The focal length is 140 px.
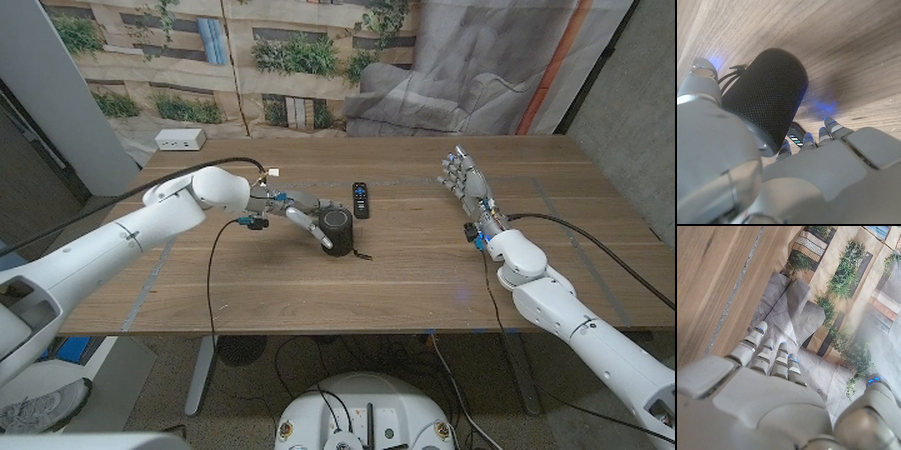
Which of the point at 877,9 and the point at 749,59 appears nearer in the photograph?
the point at 877,9

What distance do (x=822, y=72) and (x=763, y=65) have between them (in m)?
0.072

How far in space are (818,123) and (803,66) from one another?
110 millimetres

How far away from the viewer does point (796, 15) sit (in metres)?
0.139

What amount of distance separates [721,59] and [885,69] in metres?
0.237

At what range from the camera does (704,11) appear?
18.7 cm

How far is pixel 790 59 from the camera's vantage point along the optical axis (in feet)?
0.551

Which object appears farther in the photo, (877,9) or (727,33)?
(727,33)

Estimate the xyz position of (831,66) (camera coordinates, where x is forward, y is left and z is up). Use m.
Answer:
(0.161, -0.051, 0.049)

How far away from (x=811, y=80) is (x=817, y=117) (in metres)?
0.075

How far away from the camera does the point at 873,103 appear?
17.1cm

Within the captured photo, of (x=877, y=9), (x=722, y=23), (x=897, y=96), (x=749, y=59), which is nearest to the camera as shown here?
(x=877, y=9)

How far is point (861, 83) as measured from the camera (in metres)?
0.160

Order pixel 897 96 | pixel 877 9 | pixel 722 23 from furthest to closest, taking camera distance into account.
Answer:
pixel 722 23, pixel 897 96, pixel 877 9

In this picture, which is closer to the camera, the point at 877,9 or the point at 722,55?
the point at 877,9

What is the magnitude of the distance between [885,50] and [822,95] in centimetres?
9.0

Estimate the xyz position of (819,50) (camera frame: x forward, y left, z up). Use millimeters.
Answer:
(154, -35, 63)

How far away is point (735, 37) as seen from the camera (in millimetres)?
193

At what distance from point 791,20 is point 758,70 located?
0.058 metres

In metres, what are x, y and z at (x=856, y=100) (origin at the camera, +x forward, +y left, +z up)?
(0.180, -0.091, 0.014)

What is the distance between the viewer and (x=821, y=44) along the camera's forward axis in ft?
0.487

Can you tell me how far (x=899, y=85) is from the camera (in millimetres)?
141

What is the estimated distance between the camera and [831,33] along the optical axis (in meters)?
0.136
